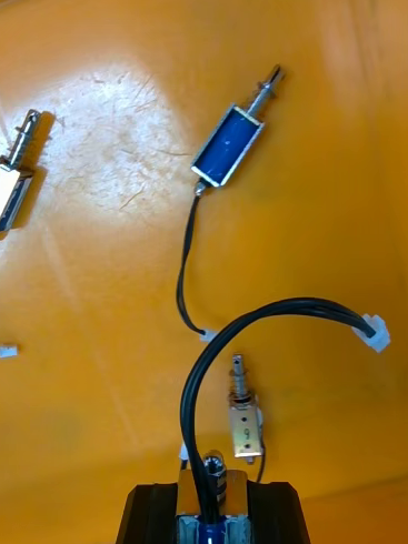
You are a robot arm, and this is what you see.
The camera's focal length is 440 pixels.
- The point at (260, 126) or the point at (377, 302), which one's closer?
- The point at (260, 126).
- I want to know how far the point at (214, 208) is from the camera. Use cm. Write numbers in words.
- Nineteen centimetres.
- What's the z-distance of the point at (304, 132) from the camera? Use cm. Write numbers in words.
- Eighteen centimetres.
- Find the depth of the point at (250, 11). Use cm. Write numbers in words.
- Seventeen centimetres.
